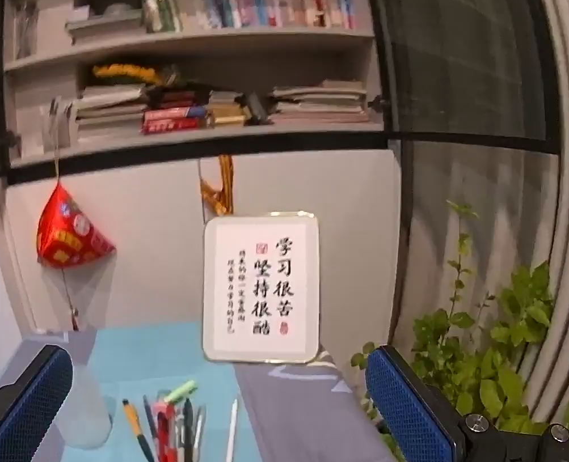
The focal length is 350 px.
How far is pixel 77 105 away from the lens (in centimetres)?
74.4

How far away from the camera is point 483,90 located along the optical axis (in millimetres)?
594

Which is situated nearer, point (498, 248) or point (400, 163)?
point (498, 248)

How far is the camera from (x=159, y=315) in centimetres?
85.8

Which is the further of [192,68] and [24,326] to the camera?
[192,68]

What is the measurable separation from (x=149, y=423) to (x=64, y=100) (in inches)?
31.94

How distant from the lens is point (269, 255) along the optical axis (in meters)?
0.566

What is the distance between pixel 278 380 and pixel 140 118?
0.684 metres

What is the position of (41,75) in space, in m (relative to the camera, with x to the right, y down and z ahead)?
(-0.628, -0.437, 0.705)

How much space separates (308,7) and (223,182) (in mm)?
619

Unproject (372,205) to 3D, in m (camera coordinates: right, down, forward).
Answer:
(0.244, -0.070, 0.936)

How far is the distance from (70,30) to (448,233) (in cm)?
110.2

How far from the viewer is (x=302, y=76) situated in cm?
106.7

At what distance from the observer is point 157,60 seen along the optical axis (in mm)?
882

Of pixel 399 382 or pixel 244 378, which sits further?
pixel 244 378

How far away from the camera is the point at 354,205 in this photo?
3.022 feet

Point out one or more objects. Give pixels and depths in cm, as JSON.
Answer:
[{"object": "pens", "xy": [173, 437], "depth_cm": 36.2}, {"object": "white pen", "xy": [231, 440], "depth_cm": 37.2}, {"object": "cup", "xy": [89, 417], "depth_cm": 32.5}]

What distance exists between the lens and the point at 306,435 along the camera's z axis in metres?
0.386
